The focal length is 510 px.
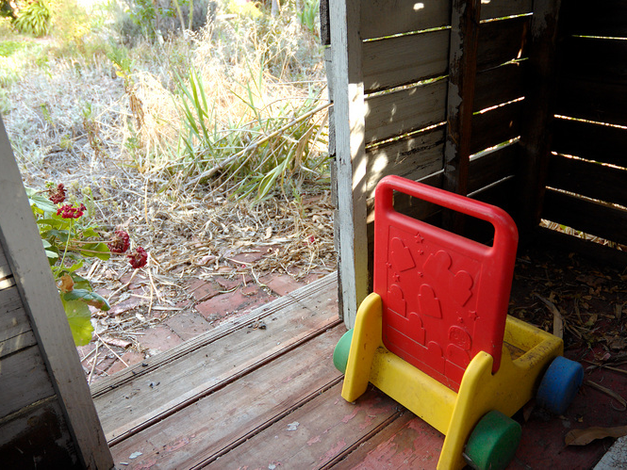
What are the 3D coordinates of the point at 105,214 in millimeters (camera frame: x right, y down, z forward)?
(-1653, -164, 4051)

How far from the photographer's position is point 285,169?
4.15 m

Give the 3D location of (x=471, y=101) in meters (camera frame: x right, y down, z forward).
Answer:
(0.72, -0.61, 2.35)

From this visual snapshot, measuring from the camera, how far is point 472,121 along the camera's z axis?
2614 millimetres

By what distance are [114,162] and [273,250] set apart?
88.5 inches

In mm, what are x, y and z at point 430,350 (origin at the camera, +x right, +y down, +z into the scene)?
(426, 423, 1885)

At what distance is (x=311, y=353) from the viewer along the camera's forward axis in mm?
2399

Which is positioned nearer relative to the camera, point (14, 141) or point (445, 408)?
point (445, 408)

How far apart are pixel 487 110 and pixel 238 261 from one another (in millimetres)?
1760

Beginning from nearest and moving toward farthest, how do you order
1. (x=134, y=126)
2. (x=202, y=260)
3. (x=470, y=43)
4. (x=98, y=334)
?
(x=470, y=43) < (x=98, y=334) < (x=202, y=260) < (x=134, y=126)

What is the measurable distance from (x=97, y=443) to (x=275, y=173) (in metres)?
2.61

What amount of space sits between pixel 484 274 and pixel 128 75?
4589mm

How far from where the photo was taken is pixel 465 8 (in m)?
2.17

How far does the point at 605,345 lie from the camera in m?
2.36

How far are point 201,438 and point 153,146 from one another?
345 centimetres

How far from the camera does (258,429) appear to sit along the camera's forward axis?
1972mm

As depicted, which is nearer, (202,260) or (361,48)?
(361,48)

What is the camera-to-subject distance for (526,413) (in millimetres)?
1991

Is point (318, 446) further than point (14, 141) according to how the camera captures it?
No

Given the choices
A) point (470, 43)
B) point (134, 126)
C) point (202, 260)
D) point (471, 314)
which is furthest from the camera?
point (134, 126)

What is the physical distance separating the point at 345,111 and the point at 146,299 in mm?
1709

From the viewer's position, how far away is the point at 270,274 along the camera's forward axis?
3.20m

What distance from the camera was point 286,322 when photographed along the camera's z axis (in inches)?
104
